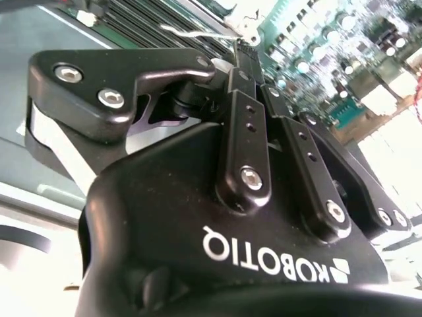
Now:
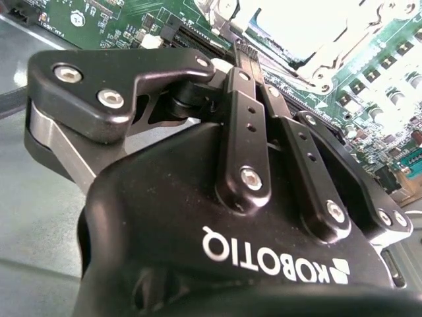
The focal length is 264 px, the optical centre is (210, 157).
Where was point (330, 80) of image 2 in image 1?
[255, 31]
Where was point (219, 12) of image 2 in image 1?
out of view
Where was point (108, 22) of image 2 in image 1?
out of view
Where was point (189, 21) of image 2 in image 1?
out of view
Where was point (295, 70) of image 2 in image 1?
[222, 19]
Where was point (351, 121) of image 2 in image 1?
[280, 73]
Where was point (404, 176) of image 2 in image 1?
[335, 128]
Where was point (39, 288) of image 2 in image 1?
out of view
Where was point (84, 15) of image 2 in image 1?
out of view
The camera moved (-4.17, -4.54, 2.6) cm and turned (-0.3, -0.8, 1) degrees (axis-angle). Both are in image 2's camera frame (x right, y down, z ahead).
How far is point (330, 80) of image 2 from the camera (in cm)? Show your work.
Same point in image 1: (255, 31)
Lens distortion: small
Without the rotation = (255, 31) rotated by (0.3, 0.8, -1) degrees = (257, 28)
Parallax in x = 257 - 330 = -73 px
Pixels from centre = 257 - 210 = 47 px
Depth = (focal length * move right - pixels from centre * move ahead) / parallax = (264 * (-4.17) - 47 * 2.6) / (-73) = (-1100.88 - 122.2) / (-73) = -1223.08 / (-73) = 16.8 cm
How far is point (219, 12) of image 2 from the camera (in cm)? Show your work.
Same point in image 1: out of view, so can't triangulate
Estimated depth ≈ 13.6 cm
